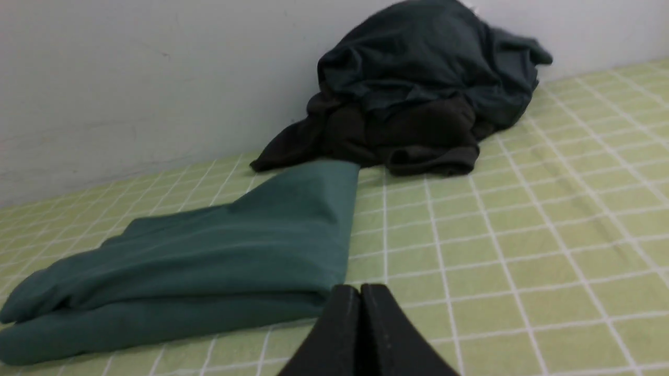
Is the spot at pixel [236, 72] less than 0.5 m from the camera? True or false?
false
What is the Euclidean distance between the spot at pixel [529, 107] and the spot at pixel [616, 337]? Use metres. Just the number.
0.420
From this vantage point, how far off is the spot at pixel [293, 344]? Use metres. Just the number.
0.374
depth from camera for the spot at pixel [452, 56]
Use metres. Just the number.
0.565
Let me know how far beyond the spot at pixel [203, 214] the spot at pixel [154, 195] sits along the viewing direction. Use metres. Just the number.
0.129
What distance is the spot at pixel [529, 107] from the camera at? Use metres. Just the number.
0.651
How far does the spot at pixel [203, 214] sit from the spot at pixel [236, 72]? Use metres. Just the number.
0.234
